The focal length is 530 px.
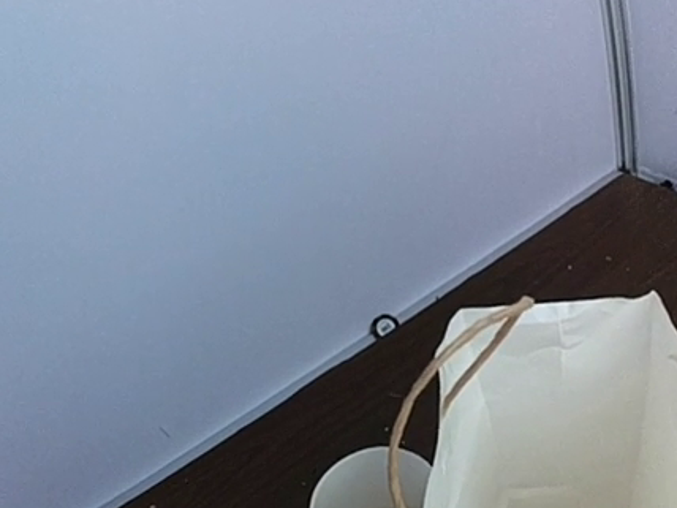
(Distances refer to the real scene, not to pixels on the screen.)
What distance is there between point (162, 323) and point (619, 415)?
485 millimetres

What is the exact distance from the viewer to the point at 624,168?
2.861 feet

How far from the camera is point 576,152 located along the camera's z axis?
2.661 ft

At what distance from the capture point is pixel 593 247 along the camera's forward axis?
2.313 ft

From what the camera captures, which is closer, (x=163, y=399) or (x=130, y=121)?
(x=130, y=121)

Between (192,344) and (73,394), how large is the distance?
16.0cm

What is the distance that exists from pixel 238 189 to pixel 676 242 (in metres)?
0.595

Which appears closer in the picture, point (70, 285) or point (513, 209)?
point (70, 285)

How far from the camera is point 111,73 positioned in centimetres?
48.2

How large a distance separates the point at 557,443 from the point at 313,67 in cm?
45.7

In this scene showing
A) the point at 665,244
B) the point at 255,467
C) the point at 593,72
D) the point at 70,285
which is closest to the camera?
the point at 70,285

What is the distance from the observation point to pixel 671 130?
2.495 ft

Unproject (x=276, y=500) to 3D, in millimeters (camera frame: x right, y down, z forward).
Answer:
(-72, 269, 539)

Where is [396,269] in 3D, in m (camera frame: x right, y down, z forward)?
(0.079, 0.021, 0.721)

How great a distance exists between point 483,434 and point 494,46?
542 millimetres

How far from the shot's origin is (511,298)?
0.679 m

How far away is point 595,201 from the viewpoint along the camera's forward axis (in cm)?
79.6

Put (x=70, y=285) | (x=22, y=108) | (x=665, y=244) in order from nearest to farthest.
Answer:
(x=22, y=108)
(x=70, y=285)
(x=665, y=244)

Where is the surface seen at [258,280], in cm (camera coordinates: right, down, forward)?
(-9.6, 3.2, 63.3)

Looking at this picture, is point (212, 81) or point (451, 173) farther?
point (451, 173)

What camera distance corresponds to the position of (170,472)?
0.624 m

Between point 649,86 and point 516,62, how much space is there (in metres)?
0.273

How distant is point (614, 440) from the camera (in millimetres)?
327
